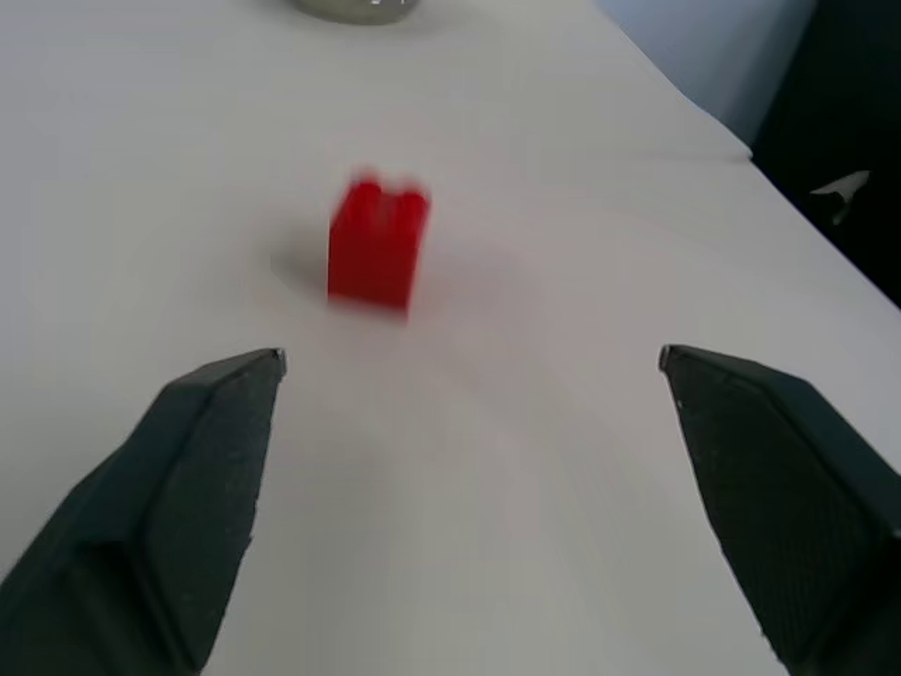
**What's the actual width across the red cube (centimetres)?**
3.2 centimetres

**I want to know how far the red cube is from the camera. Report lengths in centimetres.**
19.6 centimetres

